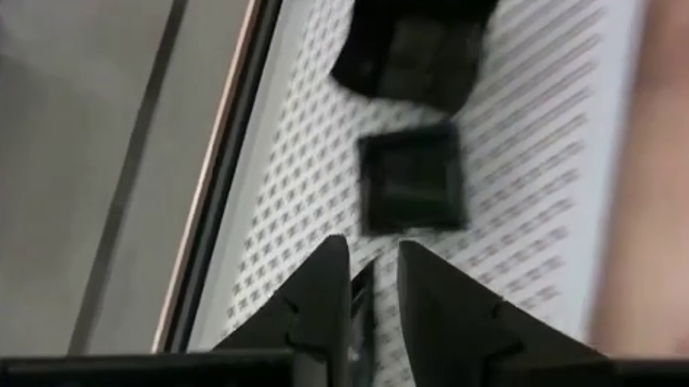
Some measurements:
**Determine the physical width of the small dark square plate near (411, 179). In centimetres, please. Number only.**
6.0

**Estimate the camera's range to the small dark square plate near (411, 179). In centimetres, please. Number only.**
28.0

